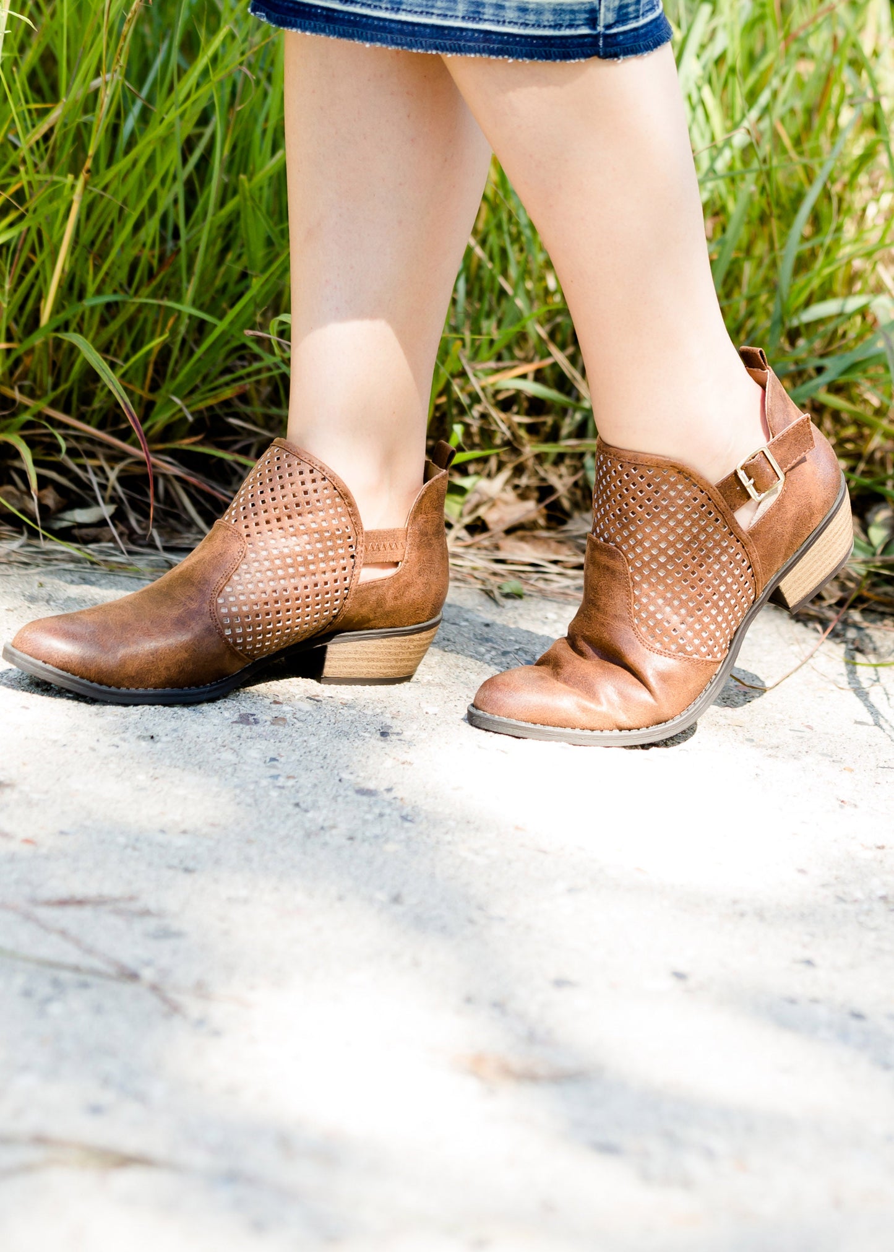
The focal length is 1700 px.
Which has the larger distance to the camera, the spot at pixel (189, 982) or the boot sole located at (779, 588)? Answer in a sentence. Answer: I'd go with the boot sole located at (779, 588).
If you stretched a string from the brown ankle bootie located at (679, 585) straight to the perforated leather panel located at (672, 556), how long would it be? Tell me briefly. Answer: Best guess: 17 mm.
Say the depth of the perforated leather panel located at (672, 556). Tell me briefly. Answer: 980 mm from the camera.
